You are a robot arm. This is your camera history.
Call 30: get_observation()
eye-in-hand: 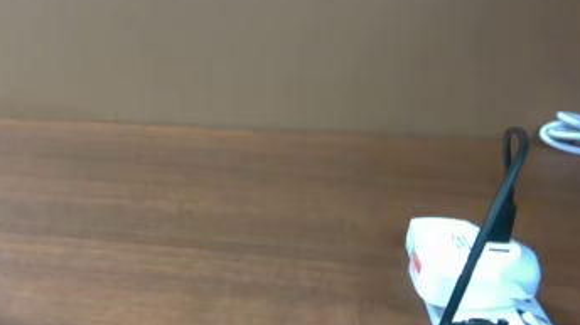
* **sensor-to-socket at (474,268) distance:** 343 mm
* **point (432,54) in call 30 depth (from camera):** 622 mm
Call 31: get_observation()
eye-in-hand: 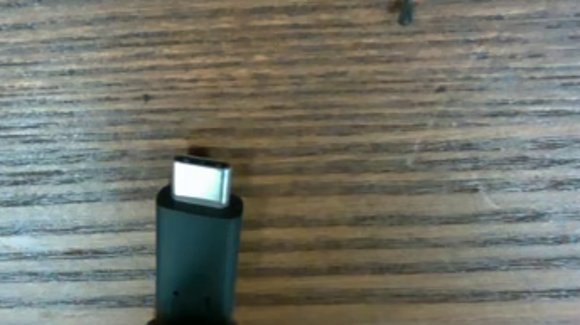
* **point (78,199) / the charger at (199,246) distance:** 20 mm
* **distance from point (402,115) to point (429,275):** 29 mm
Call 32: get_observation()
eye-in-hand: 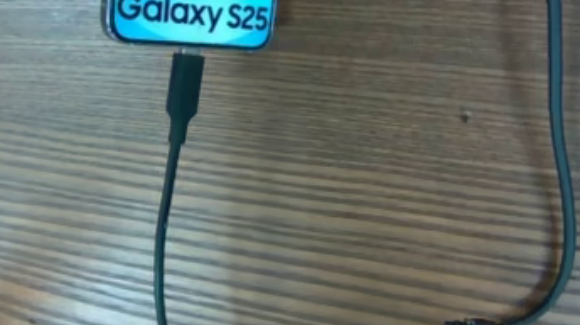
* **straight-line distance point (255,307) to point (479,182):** 114 mm
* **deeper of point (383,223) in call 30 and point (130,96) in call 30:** Point (130,96) in call 30
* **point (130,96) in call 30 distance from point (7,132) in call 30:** 148 mm
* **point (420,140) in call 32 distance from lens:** 230 mm
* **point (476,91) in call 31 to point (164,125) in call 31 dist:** 41 mm
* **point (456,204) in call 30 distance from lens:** 527 mm
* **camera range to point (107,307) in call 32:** 280 mm
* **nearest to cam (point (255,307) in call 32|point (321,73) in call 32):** Point (321,73) in call 32
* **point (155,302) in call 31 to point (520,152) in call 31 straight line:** 58 mm
